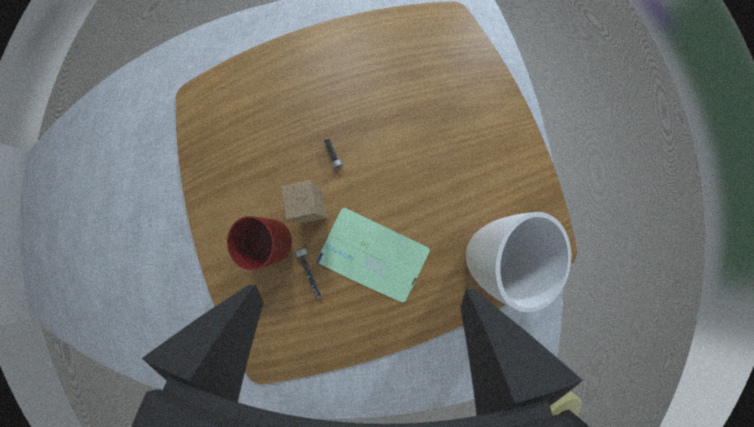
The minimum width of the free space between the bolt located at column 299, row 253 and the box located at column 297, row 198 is 2.2 cm.
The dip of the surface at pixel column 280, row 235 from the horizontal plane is 90°.
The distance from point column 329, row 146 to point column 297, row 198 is 7.0 cm.
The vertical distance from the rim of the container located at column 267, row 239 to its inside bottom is 4.0 cm.
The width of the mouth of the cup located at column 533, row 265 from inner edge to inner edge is 6.1 cm.
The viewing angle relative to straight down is 4°.
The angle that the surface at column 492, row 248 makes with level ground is 89°.
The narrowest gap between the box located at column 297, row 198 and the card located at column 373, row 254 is 0.8 cm.
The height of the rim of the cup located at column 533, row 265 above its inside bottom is 7.4 cm.
